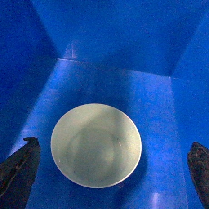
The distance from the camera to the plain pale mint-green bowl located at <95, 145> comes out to 27.9 centimetres.
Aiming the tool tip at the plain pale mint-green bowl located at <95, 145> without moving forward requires 1.5 centimetres to the left and 12.4 centimetres down.
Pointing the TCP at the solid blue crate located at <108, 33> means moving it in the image up.
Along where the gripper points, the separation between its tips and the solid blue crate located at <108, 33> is 29.7 centimetres.
